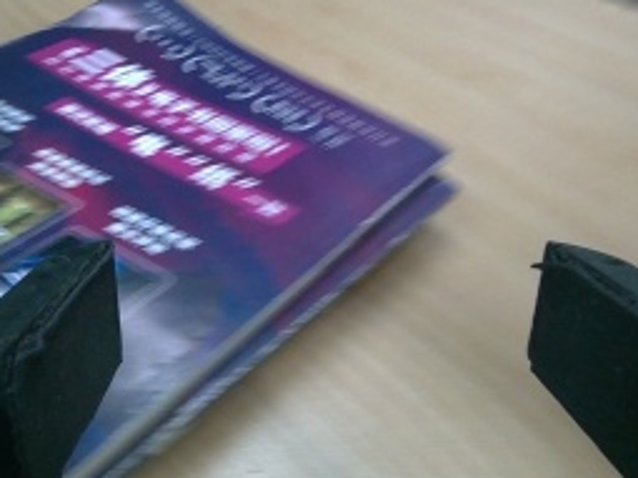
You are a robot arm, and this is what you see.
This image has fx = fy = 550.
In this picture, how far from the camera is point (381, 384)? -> 172 millimeters
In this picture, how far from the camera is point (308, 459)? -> 154 millimeters
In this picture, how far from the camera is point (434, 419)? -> 166 millimeters
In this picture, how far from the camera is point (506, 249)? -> 217 millimeters
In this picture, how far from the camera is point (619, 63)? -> 330 millimeters
